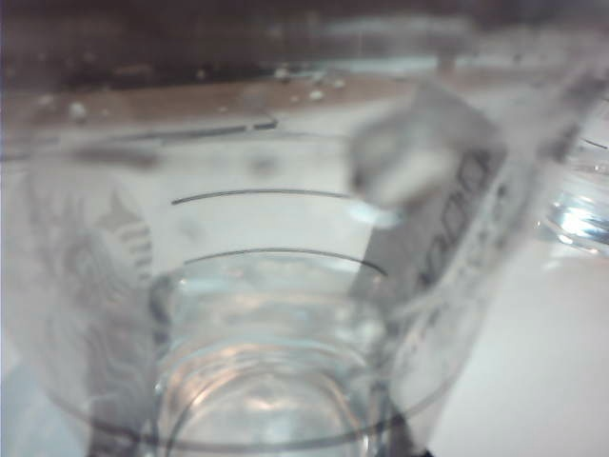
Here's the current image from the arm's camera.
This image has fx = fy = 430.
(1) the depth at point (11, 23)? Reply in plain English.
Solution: The range from the camera to point (11, 23) is 303 mm.
